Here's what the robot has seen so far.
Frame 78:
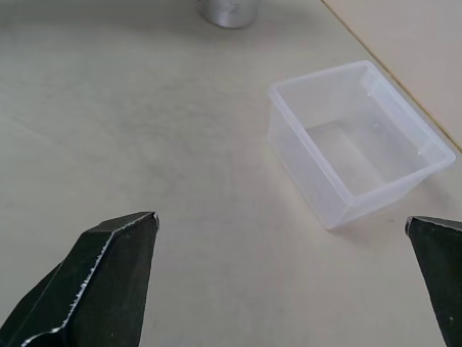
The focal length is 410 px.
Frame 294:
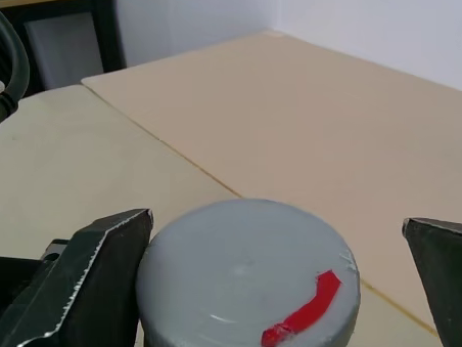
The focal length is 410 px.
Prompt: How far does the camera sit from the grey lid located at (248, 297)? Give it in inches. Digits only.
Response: 2.9

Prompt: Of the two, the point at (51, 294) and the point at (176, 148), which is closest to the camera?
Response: point at (51, 294)

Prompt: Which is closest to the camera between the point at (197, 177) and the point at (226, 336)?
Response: point at (226, 336)

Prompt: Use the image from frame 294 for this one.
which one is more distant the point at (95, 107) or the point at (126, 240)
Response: point at (95, 107)

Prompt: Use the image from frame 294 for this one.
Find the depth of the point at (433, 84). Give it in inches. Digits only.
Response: 24.0

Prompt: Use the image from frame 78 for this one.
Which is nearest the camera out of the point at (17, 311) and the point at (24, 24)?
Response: point at (17, 311)

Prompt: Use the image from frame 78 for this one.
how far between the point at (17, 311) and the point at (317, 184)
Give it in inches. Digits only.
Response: 7.6

